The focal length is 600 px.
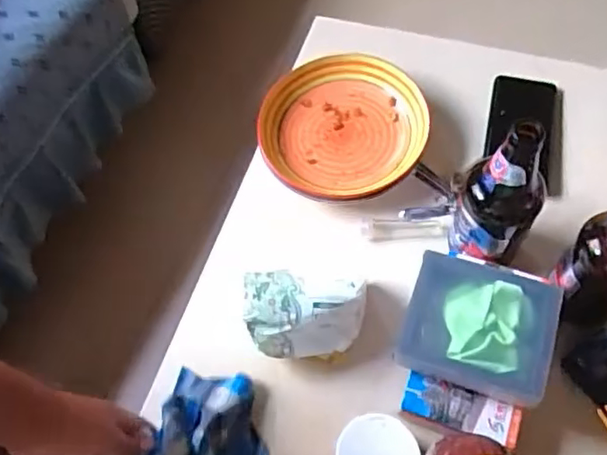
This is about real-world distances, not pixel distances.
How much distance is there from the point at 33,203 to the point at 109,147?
0.711 feet

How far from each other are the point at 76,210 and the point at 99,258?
124 mm

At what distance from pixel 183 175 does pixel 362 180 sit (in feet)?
2.575

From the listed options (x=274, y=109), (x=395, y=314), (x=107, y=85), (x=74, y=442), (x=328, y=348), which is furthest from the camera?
(x=107, y=85)

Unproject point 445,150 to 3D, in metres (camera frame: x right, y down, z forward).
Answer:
(0.182, -0.099, 0.769)

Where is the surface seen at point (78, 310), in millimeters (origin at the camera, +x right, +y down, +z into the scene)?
(-470, 174, 1253)

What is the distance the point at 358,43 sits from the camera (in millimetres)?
849

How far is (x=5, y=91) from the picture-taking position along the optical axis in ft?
3.295

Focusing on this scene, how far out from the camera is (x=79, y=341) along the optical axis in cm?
124.6

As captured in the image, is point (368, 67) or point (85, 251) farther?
point (85, 251)

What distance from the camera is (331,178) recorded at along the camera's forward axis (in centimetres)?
72.0

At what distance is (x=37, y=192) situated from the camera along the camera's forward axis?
1115mm

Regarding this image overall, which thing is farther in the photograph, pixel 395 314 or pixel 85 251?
pixel 85 251

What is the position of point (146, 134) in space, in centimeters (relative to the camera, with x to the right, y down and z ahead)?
(-35.6, -21.1, 136.2)

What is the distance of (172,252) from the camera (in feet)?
4.545

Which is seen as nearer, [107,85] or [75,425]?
[75,425]

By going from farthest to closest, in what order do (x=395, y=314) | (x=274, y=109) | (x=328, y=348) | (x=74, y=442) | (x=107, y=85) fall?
1. (x=107, y=85)
2. (x=274, y=109)
3. (x=395, y=314)
4. (x=328, y=348)
5. (x=74, y=442)

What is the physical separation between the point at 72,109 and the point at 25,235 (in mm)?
249

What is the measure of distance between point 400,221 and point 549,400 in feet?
0.794

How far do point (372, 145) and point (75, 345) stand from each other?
829 mm

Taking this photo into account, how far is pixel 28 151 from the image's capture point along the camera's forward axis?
1.006m

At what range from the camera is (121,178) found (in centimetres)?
132.4

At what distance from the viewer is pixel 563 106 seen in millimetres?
765
